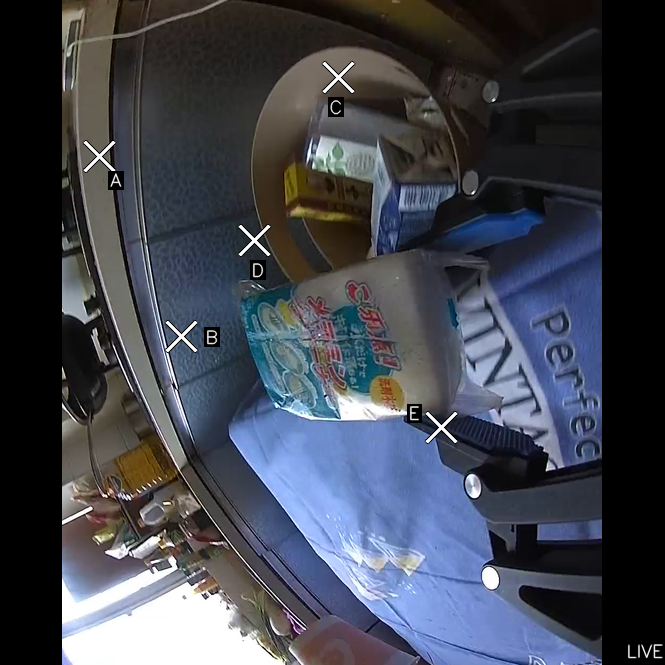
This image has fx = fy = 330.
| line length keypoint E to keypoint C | 26 cm |
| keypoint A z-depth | 28 cm |
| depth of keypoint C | 20 cm |
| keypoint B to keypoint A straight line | 39 cm |
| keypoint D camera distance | 58 cm |
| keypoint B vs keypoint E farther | Keypoint B |
